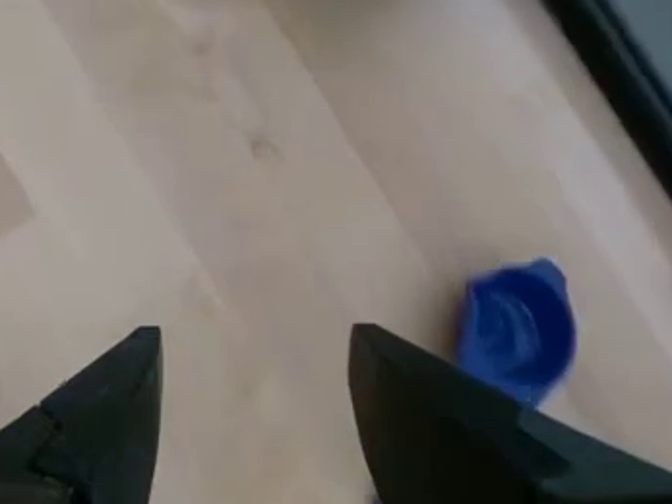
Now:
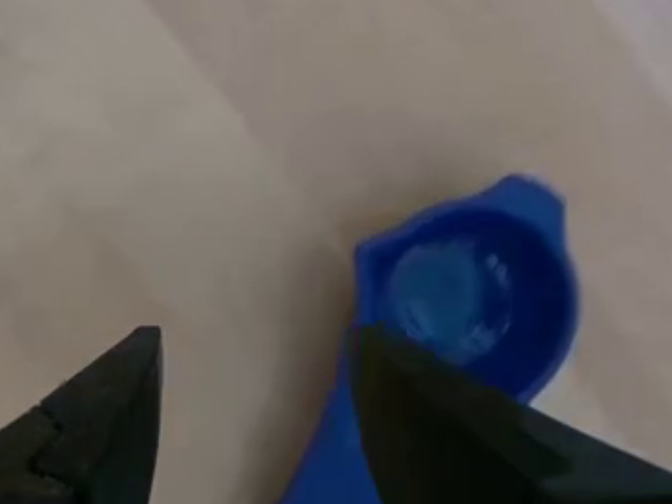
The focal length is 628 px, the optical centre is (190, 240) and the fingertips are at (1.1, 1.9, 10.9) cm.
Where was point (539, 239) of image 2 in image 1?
[556, 296]
